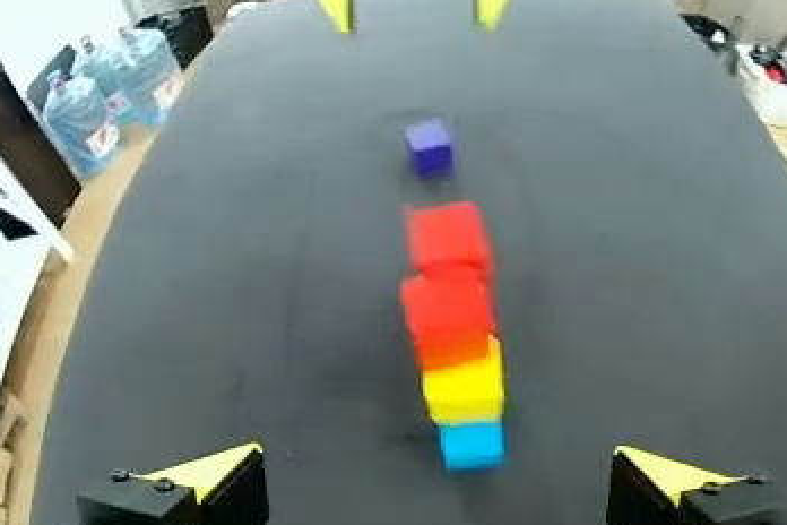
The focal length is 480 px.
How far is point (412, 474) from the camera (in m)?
0.26
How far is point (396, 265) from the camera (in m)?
0.34
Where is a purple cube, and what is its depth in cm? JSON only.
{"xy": [430, 143], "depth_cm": 36.6}
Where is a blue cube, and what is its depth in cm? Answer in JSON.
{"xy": [476, 442], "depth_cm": 23.5}
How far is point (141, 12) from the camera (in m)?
2.12
